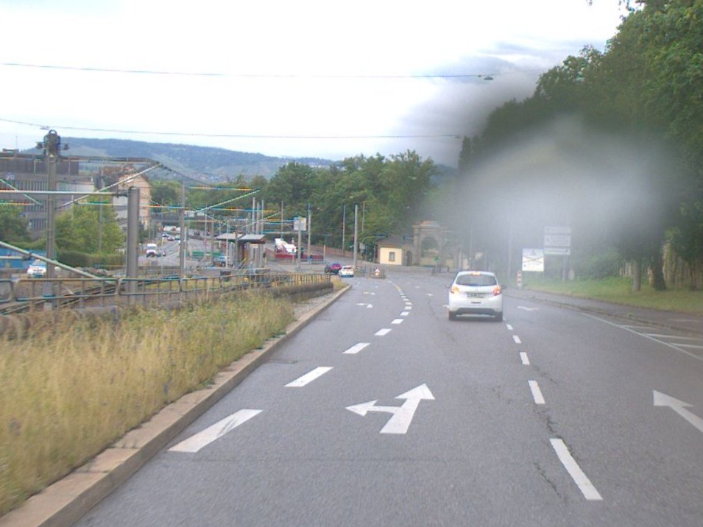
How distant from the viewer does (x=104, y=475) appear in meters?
8.31

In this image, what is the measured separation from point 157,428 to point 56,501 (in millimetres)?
3564

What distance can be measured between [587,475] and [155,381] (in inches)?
195

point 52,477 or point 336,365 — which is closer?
point 52,477

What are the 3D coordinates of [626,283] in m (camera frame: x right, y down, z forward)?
(15.85, 1.11, 67.53)

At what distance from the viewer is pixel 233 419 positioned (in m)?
12.6

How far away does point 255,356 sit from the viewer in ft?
64.1

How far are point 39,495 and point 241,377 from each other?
28.5 feet

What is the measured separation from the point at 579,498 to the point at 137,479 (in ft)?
10.7

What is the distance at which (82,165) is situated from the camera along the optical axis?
4546cm

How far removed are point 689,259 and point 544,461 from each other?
45788mm

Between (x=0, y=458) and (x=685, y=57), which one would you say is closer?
(x=0, y=458)

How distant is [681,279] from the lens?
2346 inches

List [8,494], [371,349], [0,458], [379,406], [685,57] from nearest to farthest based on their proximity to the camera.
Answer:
[8,494] → [0,458] → [379,406] → [371,349] → [685,57]

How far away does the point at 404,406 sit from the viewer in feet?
45.8

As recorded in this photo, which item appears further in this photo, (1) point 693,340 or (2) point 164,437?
(1) point 693,340

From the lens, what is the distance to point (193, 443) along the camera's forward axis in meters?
10.7

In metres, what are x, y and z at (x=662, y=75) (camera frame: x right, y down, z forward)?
(9.47, -5.48, 35.71)

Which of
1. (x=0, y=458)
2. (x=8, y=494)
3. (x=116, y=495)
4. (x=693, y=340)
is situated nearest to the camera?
(x=8, y=494)

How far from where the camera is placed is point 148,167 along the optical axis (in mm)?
45424

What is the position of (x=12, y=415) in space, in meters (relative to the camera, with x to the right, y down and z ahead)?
(-2.40, 1.03, 8.62)

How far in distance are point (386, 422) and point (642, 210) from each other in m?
42.7

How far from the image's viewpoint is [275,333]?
24073 mm
